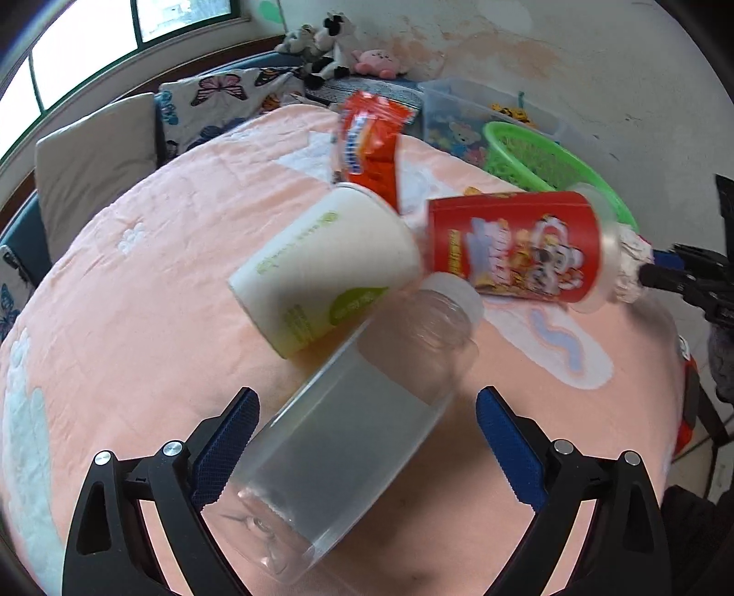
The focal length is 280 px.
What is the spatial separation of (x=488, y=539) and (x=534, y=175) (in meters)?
0.313

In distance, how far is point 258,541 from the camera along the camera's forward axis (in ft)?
0.335

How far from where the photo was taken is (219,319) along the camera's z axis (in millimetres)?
168

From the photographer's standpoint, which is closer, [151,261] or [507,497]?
[507,497]

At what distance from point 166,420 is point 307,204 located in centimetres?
19.9

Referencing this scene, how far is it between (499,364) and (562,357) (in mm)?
54

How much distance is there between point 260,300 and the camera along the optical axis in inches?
4.64

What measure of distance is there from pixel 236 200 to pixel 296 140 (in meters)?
0.131

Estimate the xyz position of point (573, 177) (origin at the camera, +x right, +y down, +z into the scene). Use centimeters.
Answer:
(36.5, -23.7, 35.4)

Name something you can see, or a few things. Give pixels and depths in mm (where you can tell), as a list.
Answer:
- clear bottle [363,413]
- white paper cup [330,271]: 125 mm

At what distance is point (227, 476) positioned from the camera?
7.5 centimetres

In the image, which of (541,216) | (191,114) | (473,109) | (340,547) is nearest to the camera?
(340,547)

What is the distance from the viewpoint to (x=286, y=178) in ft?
0.822

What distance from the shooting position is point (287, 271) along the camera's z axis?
0.121m

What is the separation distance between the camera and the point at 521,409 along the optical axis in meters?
0.141

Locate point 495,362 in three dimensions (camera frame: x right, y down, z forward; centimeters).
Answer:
(7.9, 3.1, 15.7)

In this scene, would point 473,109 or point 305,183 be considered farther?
point 473,109

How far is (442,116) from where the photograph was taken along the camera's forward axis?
2.227 feet
